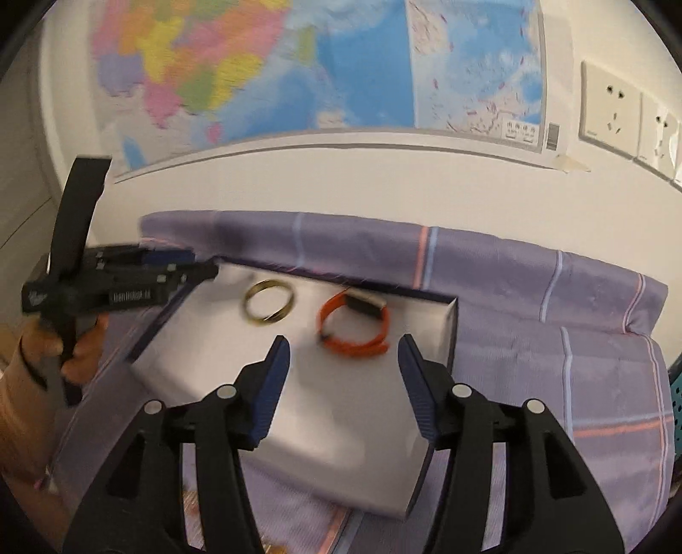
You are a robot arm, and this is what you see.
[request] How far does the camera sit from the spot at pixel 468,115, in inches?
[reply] About 8 in from the camera.
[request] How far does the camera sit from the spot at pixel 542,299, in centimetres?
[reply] Roughly 25 cm from the viewpoint.
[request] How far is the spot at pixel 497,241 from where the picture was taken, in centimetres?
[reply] It's 26 cm away.
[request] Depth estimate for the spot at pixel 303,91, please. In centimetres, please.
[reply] It's 24 cm away.
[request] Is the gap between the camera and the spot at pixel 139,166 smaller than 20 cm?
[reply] no
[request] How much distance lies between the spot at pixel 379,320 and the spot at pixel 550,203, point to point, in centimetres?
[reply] I'd say 23 cm.
